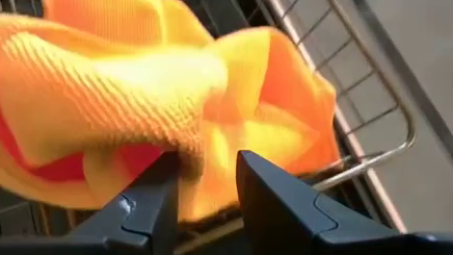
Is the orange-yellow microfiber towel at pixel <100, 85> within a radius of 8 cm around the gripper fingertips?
Yes.

